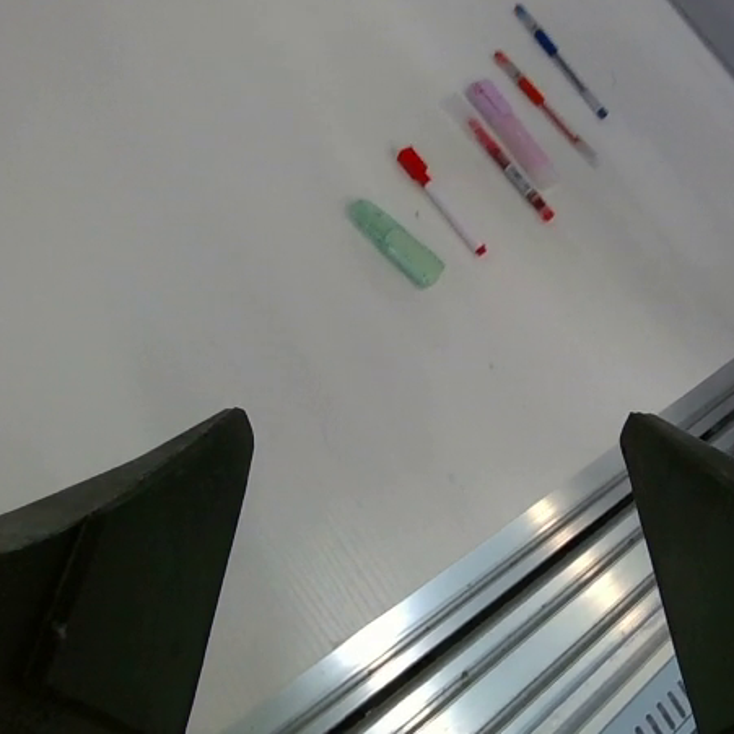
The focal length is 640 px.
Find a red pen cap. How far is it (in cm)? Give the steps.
Pixel: (410, 163)
Opposite edges: (401, 149), (427, 181)
Size in the image = √((427 - 401)² + (181 - 149)²) = 41 px
True size ≈ 3.3 cm
Distance = focal length × true size / size in the image = 640 × 3.3 / 41 = 51.5 cm
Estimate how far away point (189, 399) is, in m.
0.384
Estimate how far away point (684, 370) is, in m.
0.524
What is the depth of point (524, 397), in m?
0.462
